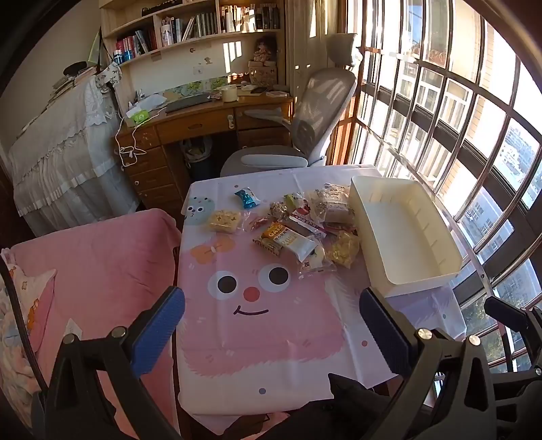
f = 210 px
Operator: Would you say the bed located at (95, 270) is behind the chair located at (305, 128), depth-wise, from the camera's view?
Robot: No
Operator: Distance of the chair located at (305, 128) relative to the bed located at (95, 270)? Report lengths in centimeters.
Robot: 112.7 centimeters or so.
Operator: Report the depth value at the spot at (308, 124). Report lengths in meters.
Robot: It's roughly 0.903 meters from the lens.
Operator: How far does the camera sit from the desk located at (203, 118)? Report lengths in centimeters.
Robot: Roughly 105.1 centimeters.
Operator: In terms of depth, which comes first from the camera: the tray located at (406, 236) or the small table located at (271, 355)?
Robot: The small table, by the look of it.
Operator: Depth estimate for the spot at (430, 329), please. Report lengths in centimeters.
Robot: 32.2 centimeters, roughly.
